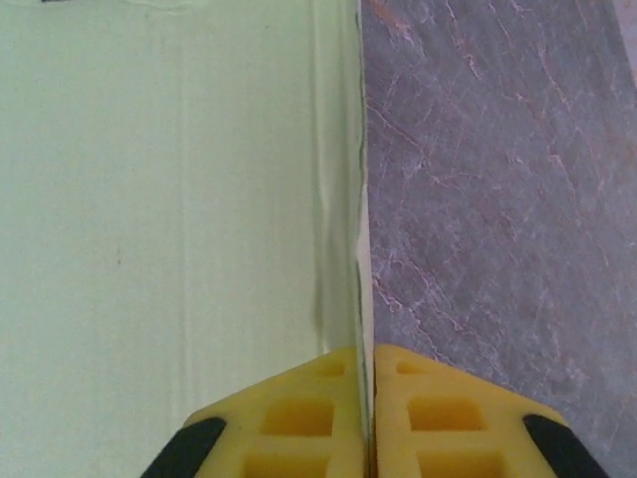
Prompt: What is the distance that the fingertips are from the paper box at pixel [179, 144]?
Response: 9.3 cm

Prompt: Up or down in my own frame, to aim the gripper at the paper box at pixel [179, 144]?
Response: up

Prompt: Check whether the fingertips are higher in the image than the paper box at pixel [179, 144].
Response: no

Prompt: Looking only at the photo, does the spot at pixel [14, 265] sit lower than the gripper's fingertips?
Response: no

